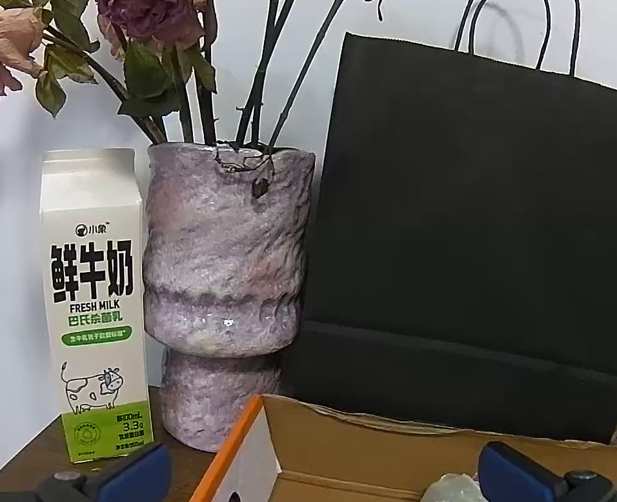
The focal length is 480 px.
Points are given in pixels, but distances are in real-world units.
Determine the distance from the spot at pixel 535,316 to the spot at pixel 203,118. 0.259 m or so.
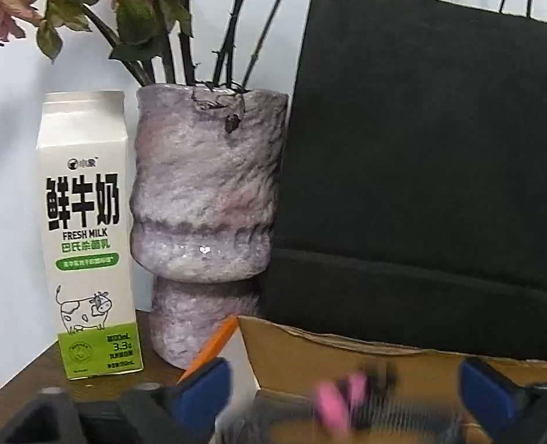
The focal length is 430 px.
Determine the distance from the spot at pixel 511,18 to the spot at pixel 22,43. 0.553 m or so.
